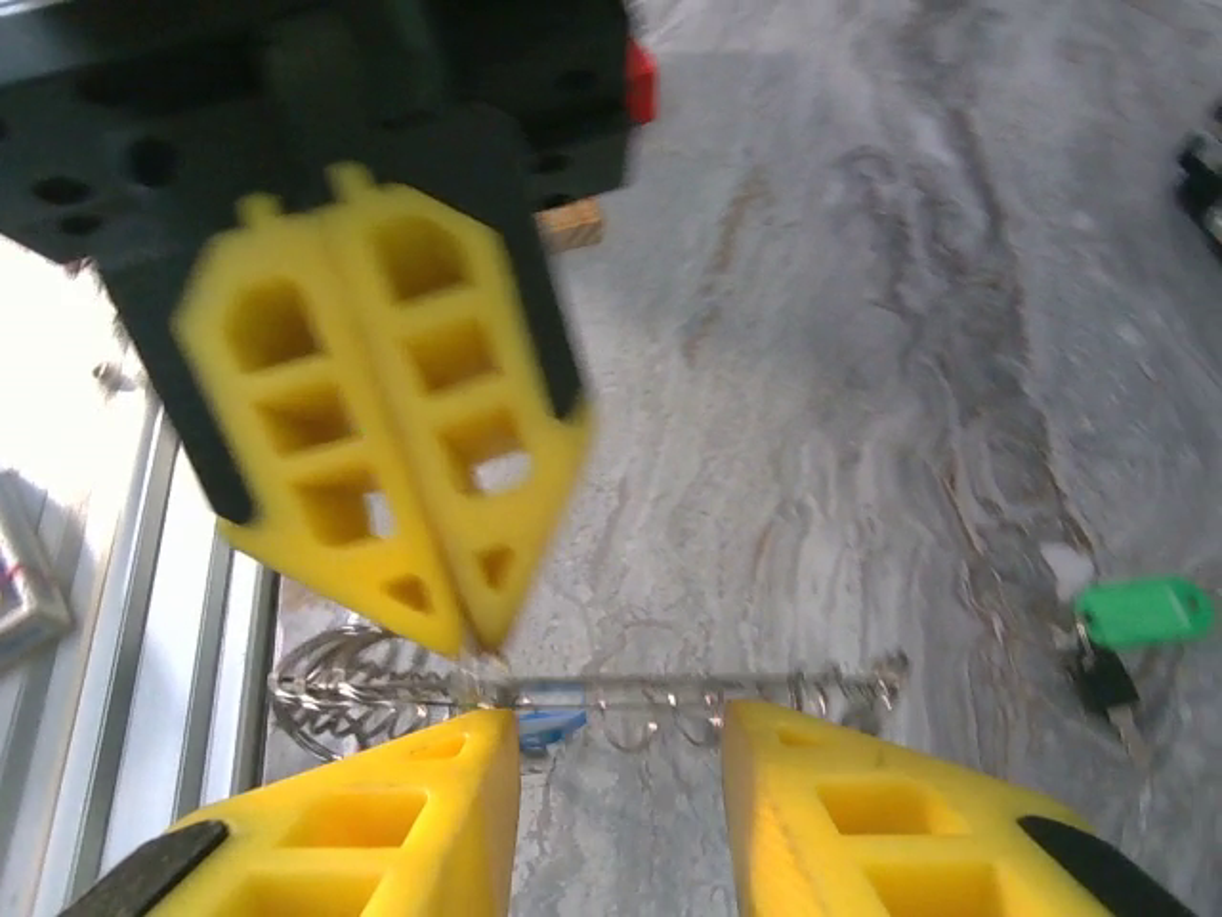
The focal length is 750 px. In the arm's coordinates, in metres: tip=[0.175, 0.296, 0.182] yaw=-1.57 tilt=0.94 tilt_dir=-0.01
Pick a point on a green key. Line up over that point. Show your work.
Green key: at (1140, 616)
Going straight down, the gripper lands at: (614, 816)
Gap right in the picture ≈ 0.186 m
Gap up in the picture ≈ 0.061 m
Picture right, in the arm's axes = (cos(yaw), sin(yaw)) = (cos(-1.57), sin(-1.57)) = (0.001, -1.000)
Picture up, in the arm's axes = (-sin(yaw), cos(yaw)) = (1.000, 0.001)
Move = gap right × picture right + gap up × picture up = 0.186 × (0.001, -1.000) + 0.061 × (1.000, 0.001) = (0.061, -0.186) m
New position = tip + move = (0.175, 0.296) + (0.061, -0.186) = (0.236, 0.110) m
Length of the move = √(0.061² + (-0.186)²) = 0.196 m
Lined up to begin with (within 0.02 m)? 0.196 ≥ 0.02, so no
